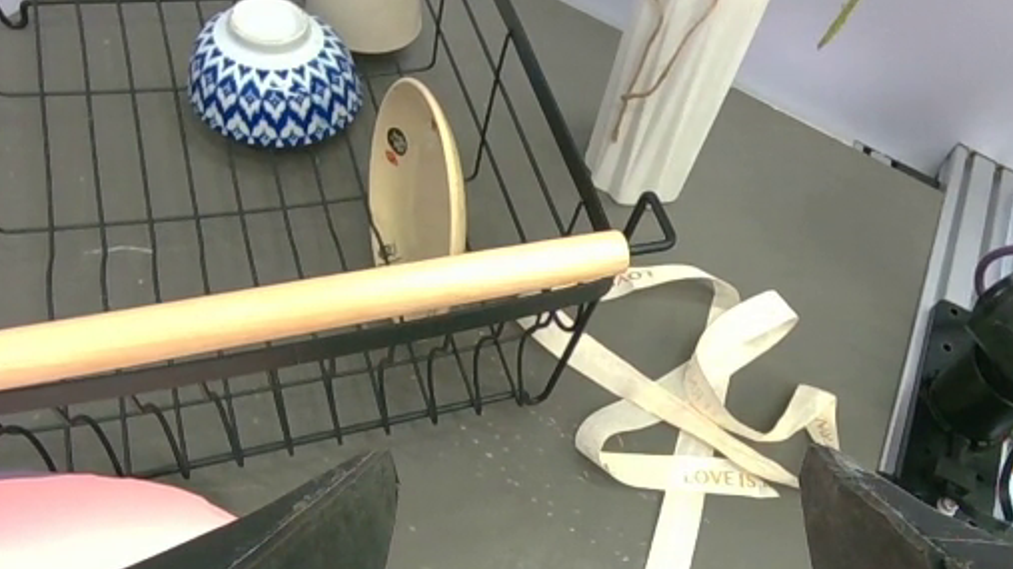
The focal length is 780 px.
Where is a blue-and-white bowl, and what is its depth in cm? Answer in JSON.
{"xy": [274, 82], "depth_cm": 50.4}
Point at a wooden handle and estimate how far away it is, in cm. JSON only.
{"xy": [44, 352], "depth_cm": 24.1}
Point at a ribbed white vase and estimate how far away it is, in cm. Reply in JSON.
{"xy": [688, 36], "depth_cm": 47.6}
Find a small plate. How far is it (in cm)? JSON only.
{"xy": [416, 176], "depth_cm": 48.0}
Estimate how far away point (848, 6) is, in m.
0.665
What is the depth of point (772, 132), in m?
0.692
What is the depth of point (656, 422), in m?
0.511
